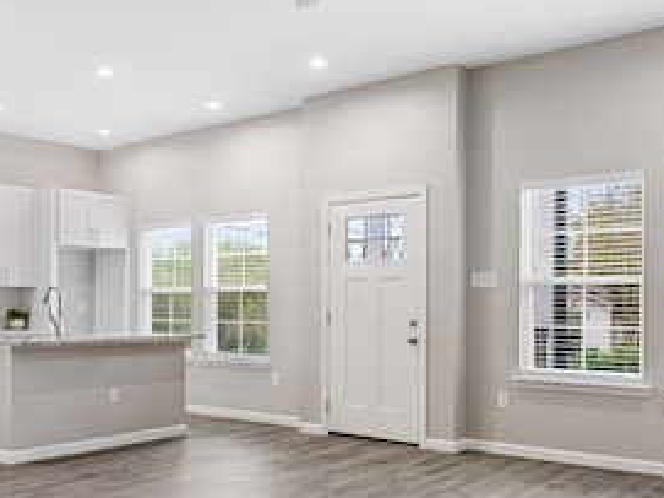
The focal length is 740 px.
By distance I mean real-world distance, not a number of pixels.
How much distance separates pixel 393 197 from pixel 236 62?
5.65 feet

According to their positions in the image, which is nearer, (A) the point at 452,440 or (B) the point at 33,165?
(A) the point at 452,440

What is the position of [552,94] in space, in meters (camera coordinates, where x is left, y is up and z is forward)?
(-1.66, 1.16, 5.99)

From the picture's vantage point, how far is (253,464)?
5.36 metres

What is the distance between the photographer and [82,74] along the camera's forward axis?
6321 mm

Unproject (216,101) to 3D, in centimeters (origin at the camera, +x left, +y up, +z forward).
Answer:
(114, 141, 731)

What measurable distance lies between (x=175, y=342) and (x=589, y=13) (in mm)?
4107

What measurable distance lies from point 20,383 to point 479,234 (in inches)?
150

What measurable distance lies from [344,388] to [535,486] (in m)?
2.22

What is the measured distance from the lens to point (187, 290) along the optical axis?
8387 mm

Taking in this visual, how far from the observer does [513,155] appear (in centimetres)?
613

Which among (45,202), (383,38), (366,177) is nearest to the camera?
(383,38)

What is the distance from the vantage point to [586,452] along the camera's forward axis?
18.4ft

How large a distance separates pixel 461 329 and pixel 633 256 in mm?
1384

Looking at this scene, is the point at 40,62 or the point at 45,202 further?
the point at 45,202

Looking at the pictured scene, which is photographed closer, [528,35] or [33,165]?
[528,35]

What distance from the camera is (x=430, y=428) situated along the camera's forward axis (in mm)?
6127

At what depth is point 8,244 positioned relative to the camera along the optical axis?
7.94 metres

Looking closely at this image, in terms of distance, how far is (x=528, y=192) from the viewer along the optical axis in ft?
19.9

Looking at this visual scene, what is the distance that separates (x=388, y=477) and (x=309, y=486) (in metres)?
0.63

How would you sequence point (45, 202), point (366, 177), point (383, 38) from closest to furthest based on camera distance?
point (383, 38), point (366, 177), point (45, 202)

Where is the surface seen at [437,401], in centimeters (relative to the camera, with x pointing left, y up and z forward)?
(-86, -127, 612)

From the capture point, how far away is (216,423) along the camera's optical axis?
739 centimetres
